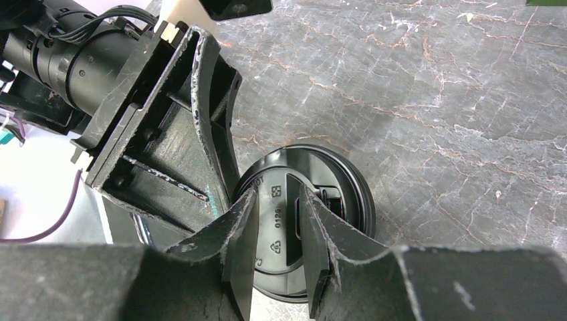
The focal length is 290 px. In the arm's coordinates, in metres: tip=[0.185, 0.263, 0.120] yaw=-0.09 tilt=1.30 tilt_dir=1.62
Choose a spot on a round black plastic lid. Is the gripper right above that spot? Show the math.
Round black plastic lid: pixel (296, 165)
Going straight down, the gripper lands at: (287, 198)
Error right in the image ≈ 0.005 m
Error up in the image ≈ 0.018 m
Image right, in the arm's axes = (cos(yaw), sin(yaw)) = (cos(-0.09), sin(-0.09)) = (0.996, -0.090)
Image up, in the arm's axes = (-sin(yaw), cos(yaw)) = (0.090, 0.996)
Move = error right × image right + error up × image up = 0.005 × (0.996, -0.090) + 0.018 × (0.090, 0.996) = (0.007, 0.017) m
Goal = tip + move = (0.185, 0.263) + (0.007, 0.017) = (0.192, 0.280) m
Distance to move = √(0.007² + 0.017²) = 0.018 m
Lined up (within 0.02 m)? 0.018 < 0.02, so yes
